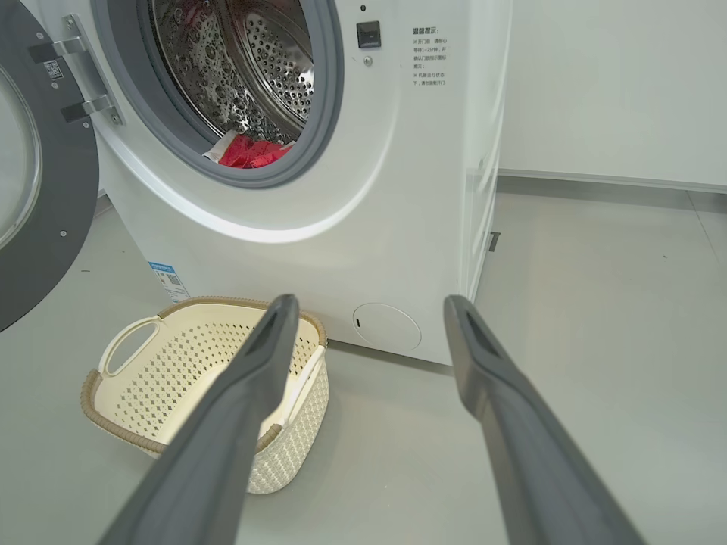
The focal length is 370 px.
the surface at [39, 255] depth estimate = 450 millimeters
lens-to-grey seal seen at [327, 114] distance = 413 millimeters
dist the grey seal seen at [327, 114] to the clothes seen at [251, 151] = 174 millimeters
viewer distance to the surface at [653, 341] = 606 millimeters
